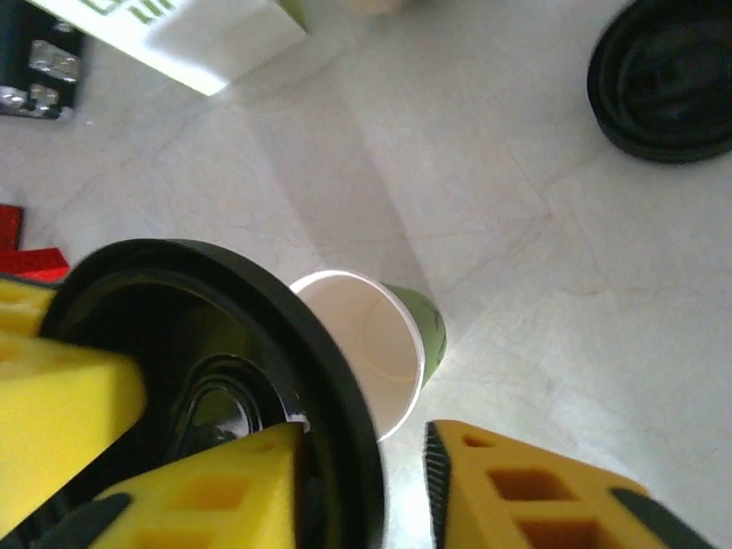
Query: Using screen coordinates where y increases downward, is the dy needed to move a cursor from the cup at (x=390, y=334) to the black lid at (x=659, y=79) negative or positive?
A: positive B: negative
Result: B
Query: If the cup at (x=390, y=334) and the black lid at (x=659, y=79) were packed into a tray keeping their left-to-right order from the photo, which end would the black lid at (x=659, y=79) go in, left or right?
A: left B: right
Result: B
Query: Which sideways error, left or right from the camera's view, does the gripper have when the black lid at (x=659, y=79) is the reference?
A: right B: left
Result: B
